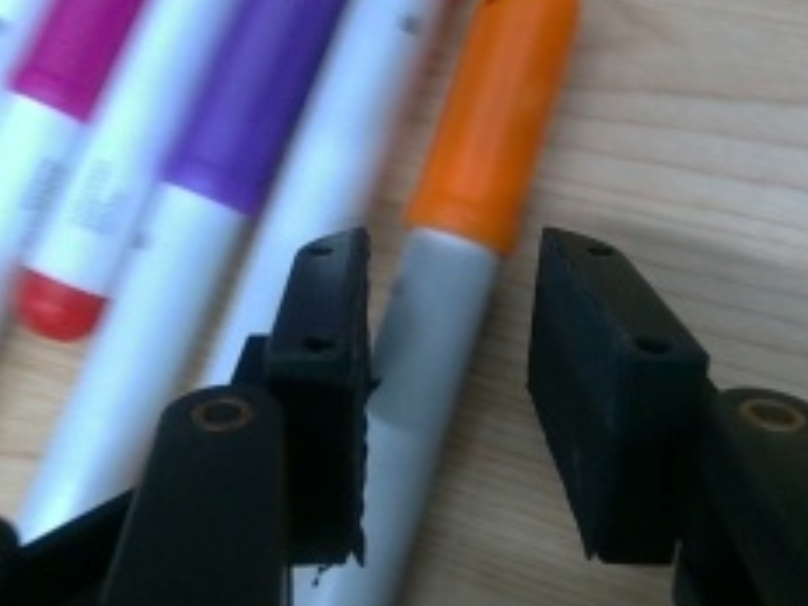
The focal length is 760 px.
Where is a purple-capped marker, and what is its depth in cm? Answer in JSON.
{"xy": [246, 110], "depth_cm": 11.8}
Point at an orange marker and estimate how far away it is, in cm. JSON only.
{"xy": [466, 201], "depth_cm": 11.1}
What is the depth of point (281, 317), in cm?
7.9
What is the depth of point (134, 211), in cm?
12.0
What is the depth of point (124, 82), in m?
0.12
